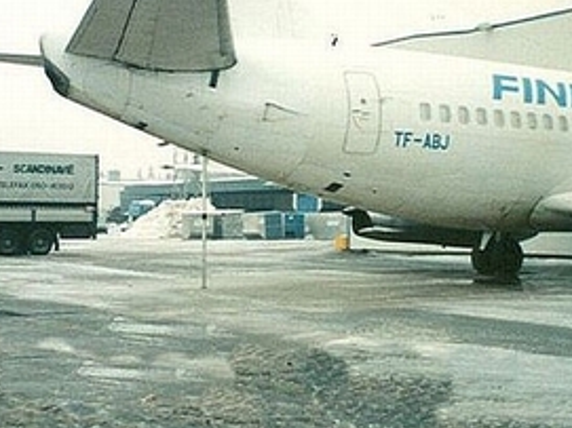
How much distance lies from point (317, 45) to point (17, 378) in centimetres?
813

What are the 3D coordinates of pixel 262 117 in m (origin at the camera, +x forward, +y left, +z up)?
(12.12, 0.31, 1.29)

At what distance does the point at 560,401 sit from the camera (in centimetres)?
584

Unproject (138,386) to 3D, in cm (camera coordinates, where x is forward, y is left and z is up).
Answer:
(617, 99, -115)

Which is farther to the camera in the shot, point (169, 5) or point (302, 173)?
point (302, 173)

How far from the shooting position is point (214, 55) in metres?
11.3

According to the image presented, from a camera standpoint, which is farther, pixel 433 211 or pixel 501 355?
pixel 433 211

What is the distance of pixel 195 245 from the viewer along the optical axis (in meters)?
38.7

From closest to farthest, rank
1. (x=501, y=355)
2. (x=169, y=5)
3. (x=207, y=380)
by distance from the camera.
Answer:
1. (x=207, y=380)
2. (x=501, y=355)
3. (x=169, y=5)

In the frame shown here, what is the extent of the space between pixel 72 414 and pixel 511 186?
11.3m

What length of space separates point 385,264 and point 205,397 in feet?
57.0

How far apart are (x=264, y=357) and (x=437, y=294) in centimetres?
680

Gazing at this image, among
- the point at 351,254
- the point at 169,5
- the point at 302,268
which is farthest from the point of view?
the point at 351,254

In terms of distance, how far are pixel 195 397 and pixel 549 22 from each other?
25702 millimetres

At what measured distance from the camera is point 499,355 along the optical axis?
7.69 metres

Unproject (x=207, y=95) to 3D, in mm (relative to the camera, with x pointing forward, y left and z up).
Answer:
(11628, 996, 1508)

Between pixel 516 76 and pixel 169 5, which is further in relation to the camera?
pixel 516 76

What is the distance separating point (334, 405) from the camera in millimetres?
5628

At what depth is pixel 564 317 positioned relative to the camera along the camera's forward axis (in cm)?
1074

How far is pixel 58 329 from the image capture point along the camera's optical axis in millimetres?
9216

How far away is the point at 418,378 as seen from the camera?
21.5 ft

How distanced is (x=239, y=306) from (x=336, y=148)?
2737 millimetres

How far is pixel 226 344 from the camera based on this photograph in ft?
26.9
